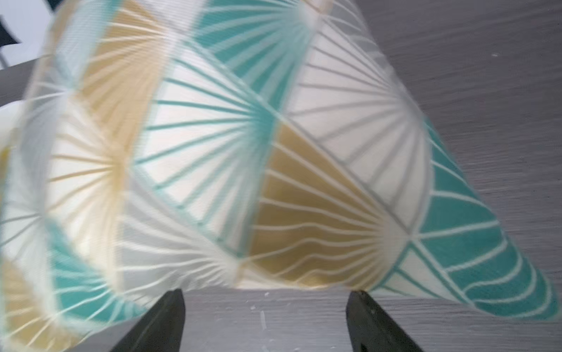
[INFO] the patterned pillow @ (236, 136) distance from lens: 0.101 m
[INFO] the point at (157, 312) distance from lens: 0.079 m
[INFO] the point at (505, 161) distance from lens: 0.245 m
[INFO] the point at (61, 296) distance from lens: 0.133 m
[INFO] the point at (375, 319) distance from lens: 0.076 m
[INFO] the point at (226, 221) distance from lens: 0.102 m
